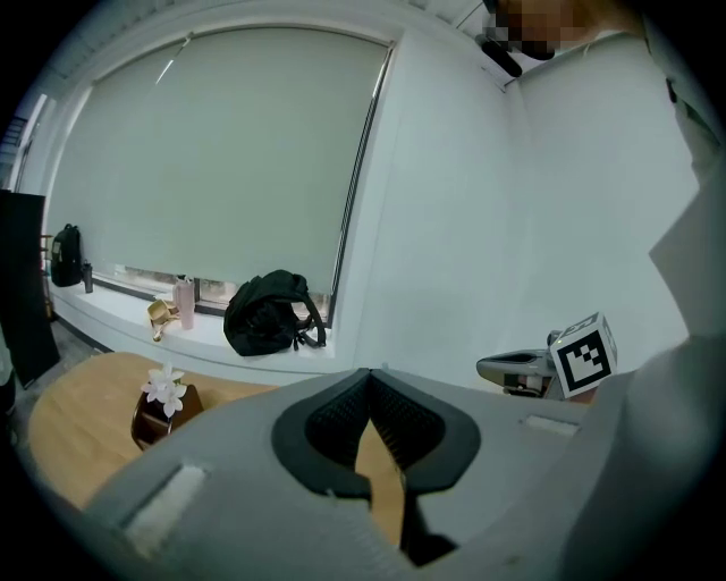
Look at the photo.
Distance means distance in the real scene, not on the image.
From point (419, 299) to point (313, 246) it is 59.9 centimetres.
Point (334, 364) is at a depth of 77.5 centimetres.
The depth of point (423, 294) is 82.9 centimetres.
